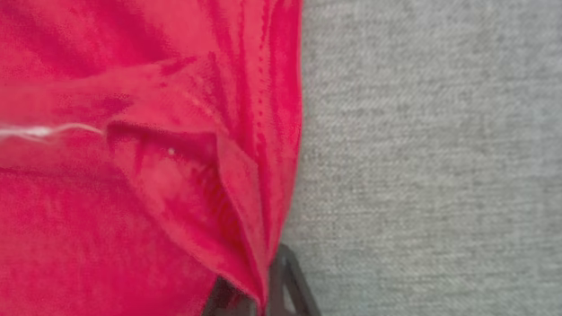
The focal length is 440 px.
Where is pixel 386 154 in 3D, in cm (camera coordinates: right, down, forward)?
(2.3, 0.0, 10.0)

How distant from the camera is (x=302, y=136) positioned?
10.1 centimetres

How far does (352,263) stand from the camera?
0.098 meters

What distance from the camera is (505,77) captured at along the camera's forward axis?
10.1cm

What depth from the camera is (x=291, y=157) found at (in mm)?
97

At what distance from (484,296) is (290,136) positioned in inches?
2.16

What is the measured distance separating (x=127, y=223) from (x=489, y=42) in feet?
0.294

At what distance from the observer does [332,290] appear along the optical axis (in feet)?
0.321

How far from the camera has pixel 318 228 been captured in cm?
9.9

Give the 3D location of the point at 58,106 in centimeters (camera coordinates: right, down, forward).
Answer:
(-5.0, -1.2, 9.8)

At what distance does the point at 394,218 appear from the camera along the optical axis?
0.324ft

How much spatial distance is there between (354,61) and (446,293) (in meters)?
0.055

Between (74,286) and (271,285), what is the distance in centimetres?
5.1

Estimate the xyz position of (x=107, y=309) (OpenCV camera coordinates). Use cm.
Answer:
(-4.1, 3.6, 9.8)

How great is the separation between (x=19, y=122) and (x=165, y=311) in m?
0.055

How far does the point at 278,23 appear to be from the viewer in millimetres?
99

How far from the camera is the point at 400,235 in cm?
9.8

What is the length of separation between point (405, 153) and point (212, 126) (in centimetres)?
4.2
